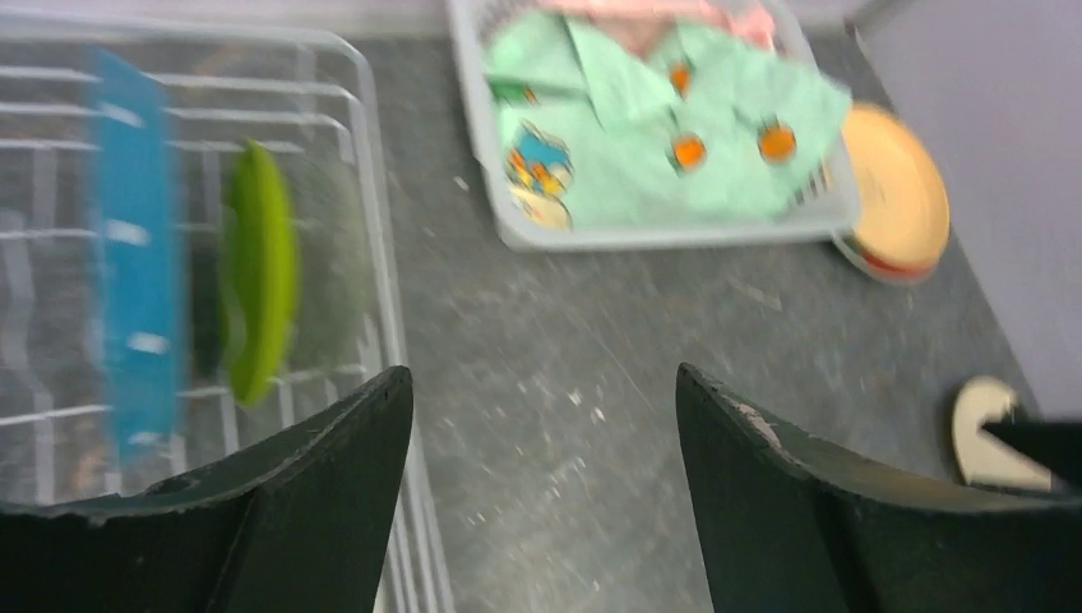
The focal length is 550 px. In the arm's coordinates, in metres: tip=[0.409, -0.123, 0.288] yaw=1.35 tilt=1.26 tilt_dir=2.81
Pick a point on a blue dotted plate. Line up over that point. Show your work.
Blue dotted plate: at (134, 319)
Where the gripper would land: (413, 461)
Offset right in the image ≈ -0.131 m
Offset up in the image ≈ 0.034 m
Image right, in the arm's axes = (cos(yaw), sin(yaw)) = (cos(1.35), sin(1.35)) = (0.219, 0.976)
Image up, in the arm's axes = (-sin(yaw), cos(yaw)) = (-0.976, 0.219)
Move = offset right × image right + offset up × image up = -0.131 × (0.219, 0.976) + 0.034 × (-0.976, 0.219) = (-0.062, -0.120) m
Target = tip + move = (0.409, -0.123) + (-0.062, -0.120) = (0.347, -0.243) m
Distance to move = √((-0.062)² + (-0.120)²) = 0.135 m
Lined up before the move (within 0.02 m)? 0.135 ≥ 0.02, so no
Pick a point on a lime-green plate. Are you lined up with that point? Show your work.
Lime-green plate: at (259, 300)
Where the gripper would land: (413, 461)
Offset right in the image ≈ -0.098 m
Offset up in the image ≈ 0.066 m
Image right, in the arm's axes = (cos(yaw), sin(yaw)) = (cos(1.35), sin(1.35)) = (0.219, 0.976)
Image up, in the arm's axes = (-sin(yaw), cos(yaw)) = (-0.976, 0.219)
Move = offset right × image right + offset up × image up = -0.098 × (0.219, 0.976) + 0.066 × (-0.976, 0.219) = (-0.086, -0.081) m
Target = tip + move = (0.409, -0.123) + (-0.086, -0.081) = (0.323, -0.204) m
Distance to move = √((-0.086)² + (-0.081)²) = 0.118 m
Lined up (within 0.02 m)? 0.118 ≥ 0.02, so no
